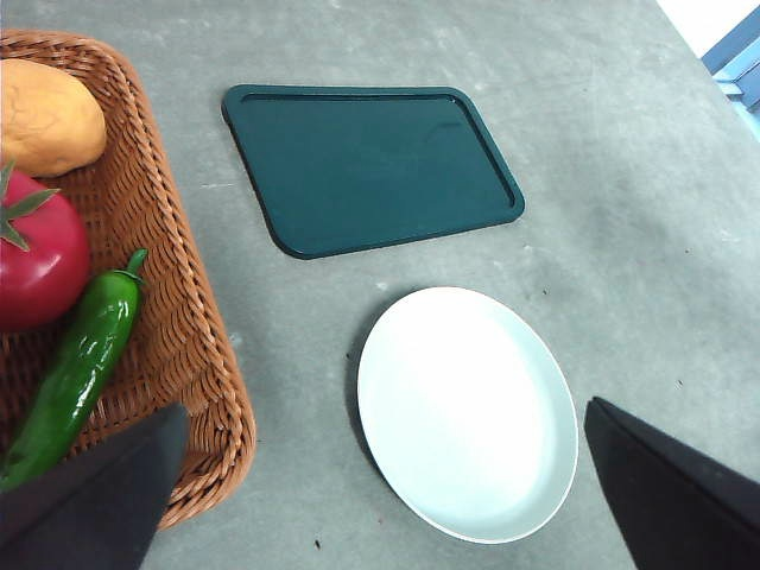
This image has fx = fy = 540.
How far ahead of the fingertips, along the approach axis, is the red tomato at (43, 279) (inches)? 5.5 in ahead.
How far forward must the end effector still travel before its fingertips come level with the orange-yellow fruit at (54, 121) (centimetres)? I'd say 20.8 cm.
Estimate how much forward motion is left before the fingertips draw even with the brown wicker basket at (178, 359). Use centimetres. It's 16.3 cm.
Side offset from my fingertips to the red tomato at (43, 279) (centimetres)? Best guess: 16.8 cm to the left.
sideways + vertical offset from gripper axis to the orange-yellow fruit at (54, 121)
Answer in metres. To center the orange-yellow fruit at (54, 121) on the tool axis, the gripper moves 0.187 m to the left and 0.051 m up.
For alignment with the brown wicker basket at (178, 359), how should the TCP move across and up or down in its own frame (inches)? You'd move 4.7 in to the left and 2.9 in down.
